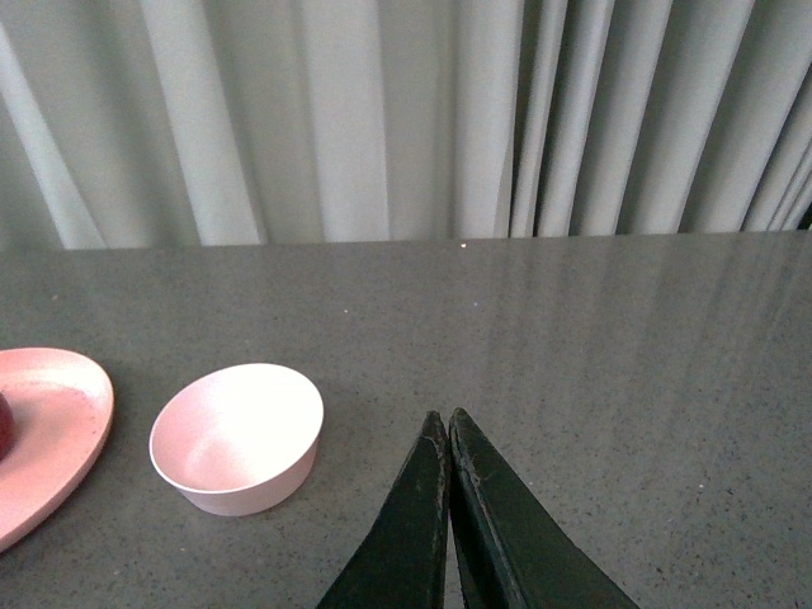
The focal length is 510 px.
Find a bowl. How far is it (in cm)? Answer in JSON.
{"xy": [235, 438], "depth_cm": 40.4}
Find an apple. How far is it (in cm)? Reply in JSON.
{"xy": [6, 421], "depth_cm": 39.0}
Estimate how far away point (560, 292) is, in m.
0.601
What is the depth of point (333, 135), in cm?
62.6
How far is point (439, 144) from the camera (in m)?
0.650
